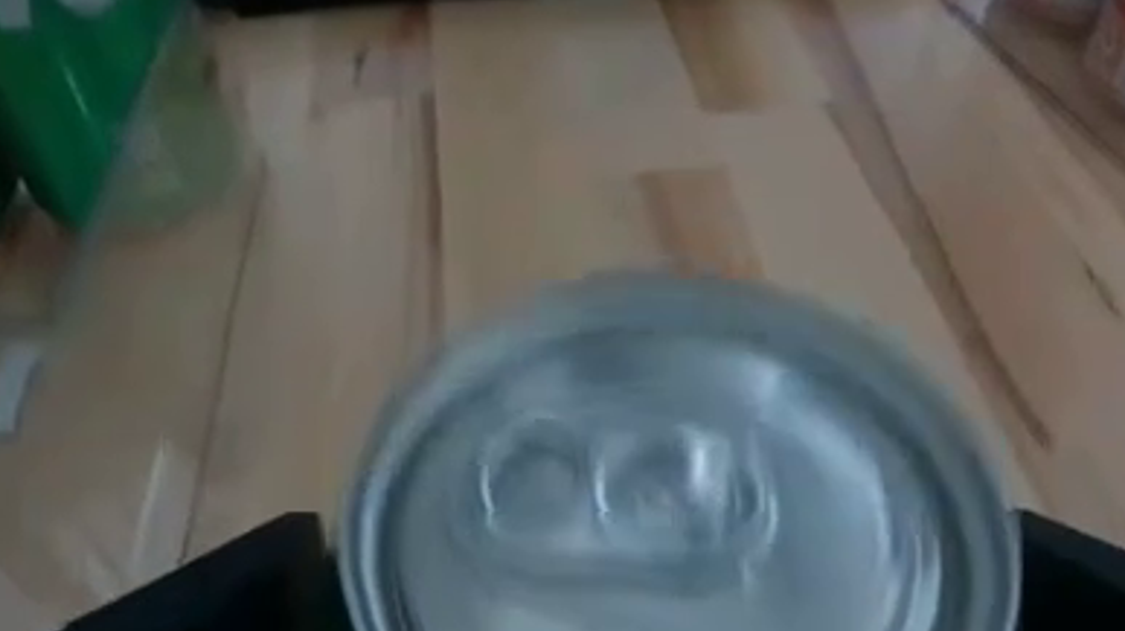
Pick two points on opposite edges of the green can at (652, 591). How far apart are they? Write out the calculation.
True span: about 5.9 cm
Opposite edges: (332, 591), (1018, 591)
Span in the image = 1018 - 332 = 686 px
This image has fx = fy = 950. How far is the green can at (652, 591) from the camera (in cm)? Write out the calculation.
Depth = focal length * true span / span in the image = 950 * 5.9 / 686 = 8.2 cm
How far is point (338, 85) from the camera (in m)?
0.355
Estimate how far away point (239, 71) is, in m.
0.365
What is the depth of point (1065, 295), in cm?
26.2
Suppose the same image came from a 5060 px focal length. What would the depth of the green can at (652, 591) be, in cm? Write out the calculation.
Depth = focal length * true span / span in the image = 5060 * 5.9 / 686 = 43.5 cm
